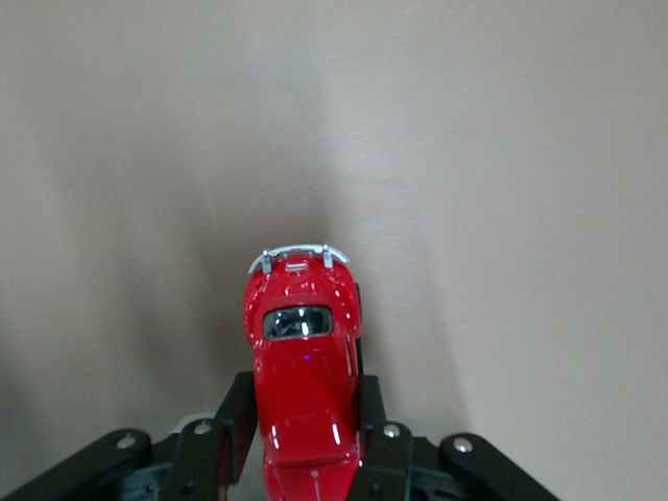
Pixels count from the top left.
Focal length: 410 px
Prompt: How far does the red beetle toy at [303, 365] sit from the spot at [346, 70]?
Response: Measured in 3D, the distance from the spot at [346, 70] to the red beetle toy at [303, 365] is 13.5 centimeters.

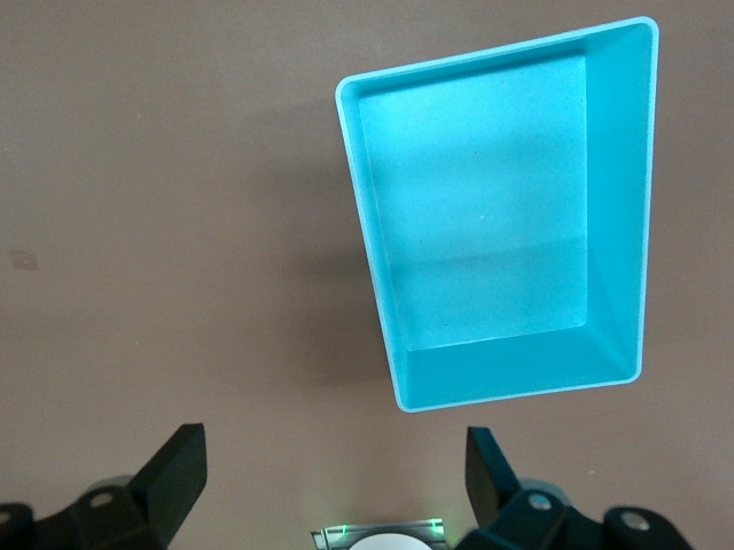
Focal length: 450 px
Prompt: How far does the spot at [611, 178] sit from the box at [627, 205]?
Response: Measured in 3D, the distance from the box at [627, 205] to the spot at [611, 178] is 3.5 centimeters.

